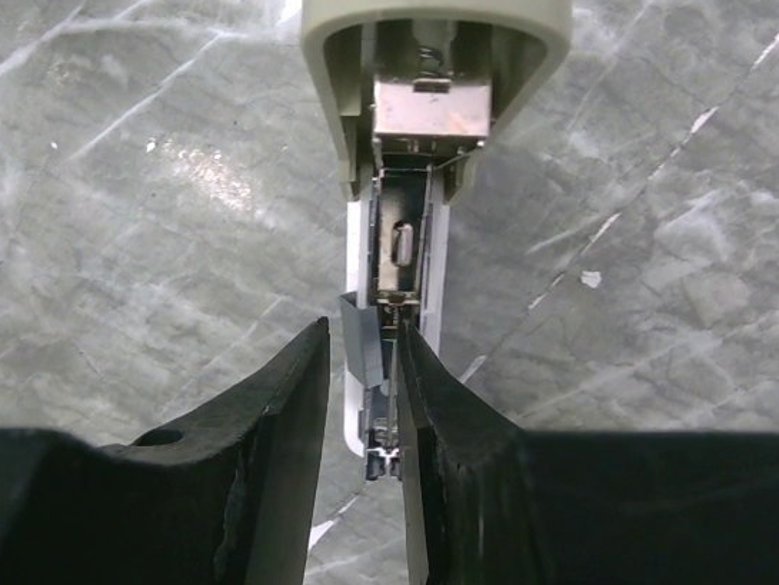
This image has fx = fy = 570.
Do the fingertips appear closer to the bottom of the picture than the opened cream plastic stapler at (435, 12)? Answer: Yes.
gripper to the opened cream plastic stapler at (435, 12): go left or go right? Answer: I'm going with right.
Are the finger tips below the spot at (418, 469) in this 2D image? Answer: No.
